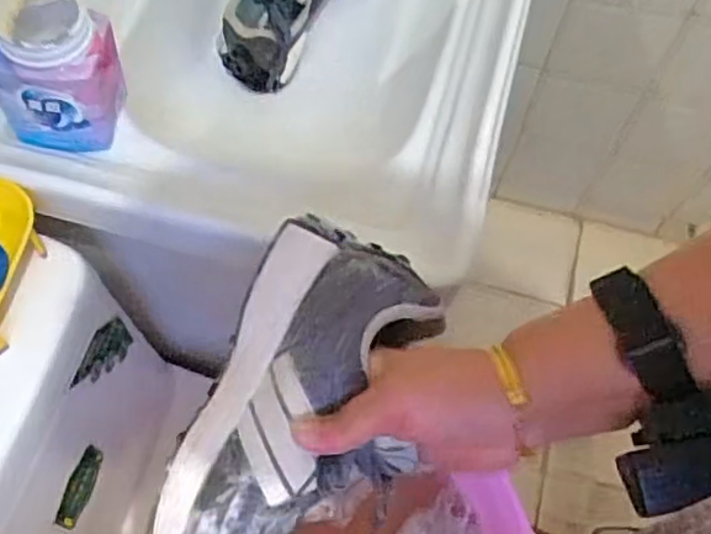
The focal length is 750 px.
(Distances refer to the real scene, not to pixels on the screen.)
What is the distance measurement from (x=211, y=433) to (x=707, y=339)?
247mm

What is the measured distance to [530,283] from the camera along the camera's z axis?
5.104 feet

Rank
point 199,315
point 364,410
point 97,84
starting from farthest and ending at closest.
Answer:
1. point 199,315
2. point 97,84
3. point 364,410

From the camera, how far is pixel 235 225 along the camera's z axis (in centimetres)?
58.6

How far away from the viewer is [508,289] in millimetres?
1554

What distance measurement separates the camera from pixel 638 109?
1.230 metres

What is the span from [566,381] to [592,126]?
999 millimetres

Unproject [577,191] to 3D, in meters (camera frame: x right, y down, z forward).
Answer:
(0.421, -0.145, 1.465)

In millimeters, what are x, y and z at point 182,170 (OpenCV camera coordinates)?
(-152, -84, 641)

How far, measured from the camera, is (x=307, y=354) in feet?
1.318

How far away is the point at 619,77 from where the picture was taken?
3.822 ft

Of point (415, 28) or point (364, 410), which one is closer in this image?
point (364, 410)

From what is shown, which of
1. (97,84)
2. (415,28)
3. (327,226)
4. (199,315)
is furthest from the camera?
(415,28)

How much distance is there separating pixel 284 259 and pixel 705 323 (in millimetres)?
216

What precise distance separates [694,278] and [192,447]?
261 millimetres

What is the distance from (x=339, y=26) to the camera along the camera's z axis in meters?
0.873

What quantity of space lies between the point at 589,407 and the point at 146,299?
0.491 metres

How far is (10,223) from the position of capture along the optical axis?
578 millimetres

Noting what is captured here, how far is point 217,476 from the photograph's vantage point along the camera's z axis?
388 millimetres

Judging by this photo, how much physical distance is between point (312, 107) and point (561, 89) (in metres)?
0.496

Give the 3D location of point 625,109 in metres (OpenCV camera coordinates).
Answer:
(0.430, -0.254, 1.233)

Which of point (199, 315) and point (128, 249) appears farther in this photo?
point (199, 315)
